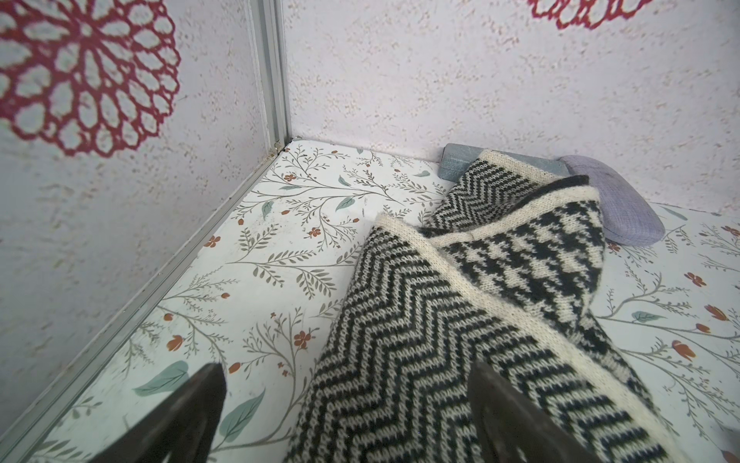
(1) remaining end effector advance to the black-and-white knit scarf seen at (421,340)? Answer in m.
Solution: Still 0.062 metres.
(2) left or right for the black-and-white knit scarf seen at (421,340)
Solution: Should be right.
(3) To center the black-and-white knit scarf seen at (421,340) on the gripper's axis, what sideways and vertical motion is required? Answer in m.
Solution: Move the gripper 0.045 metres right and 0.053 metres down.
